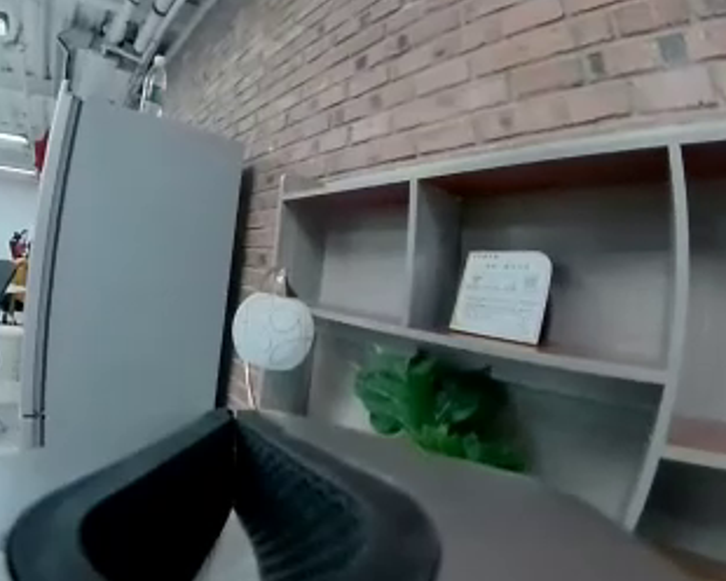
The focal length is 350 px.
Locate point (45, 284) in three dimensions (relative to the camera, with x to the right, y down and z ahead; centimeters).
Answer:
(-72.1, 1.1, 60.1)

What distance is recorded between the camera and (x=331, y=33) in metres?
0.827

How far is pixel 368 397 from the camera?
1.784 feet

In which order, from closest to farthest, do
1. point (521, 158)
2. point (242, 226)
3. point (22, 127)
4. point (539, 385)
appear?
point (521, 158) → point (539, 385) → point (242, 226) → point (22, 127)

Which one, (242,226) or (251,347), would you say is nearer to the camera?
(251,347)

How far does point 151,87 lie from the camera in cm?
79.7

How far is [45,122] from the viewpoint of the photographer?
2.342 m

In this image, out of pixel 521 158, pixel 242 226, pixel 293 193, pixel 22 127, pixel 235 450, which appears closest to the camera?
pixel 235 450

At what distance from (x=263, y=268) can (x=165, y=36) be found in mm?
2422

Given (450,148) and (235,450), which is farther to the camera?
(450,148)

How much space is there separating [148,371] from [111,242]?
1.216ft

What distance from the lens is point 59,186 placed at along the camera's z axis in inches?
23.41

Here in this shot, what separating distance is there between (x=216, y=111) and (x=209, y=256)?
79.4 centimetres

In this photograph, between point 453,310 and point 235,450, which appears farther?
point 453,310

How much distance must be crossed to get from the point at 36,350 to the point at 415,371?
0.822 meters

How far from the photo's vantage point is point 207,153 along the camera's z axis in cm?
89.1

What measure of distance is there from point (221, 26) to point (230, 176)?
3.478 feet

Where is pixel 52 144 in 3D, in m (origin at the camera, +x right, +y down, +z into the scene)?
(-0.704, -0.337, 0.560)

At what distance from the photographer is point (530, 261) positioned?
482 mm

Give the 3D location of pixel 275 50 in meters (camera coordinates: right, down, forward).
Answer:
(-0.250, -0.815, 1.016)

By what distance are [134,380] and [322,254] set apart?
605 millimetres

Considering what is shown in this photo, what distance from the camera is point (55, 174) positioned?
0.580 meters

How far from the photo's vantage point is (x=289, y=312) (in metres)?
0.538
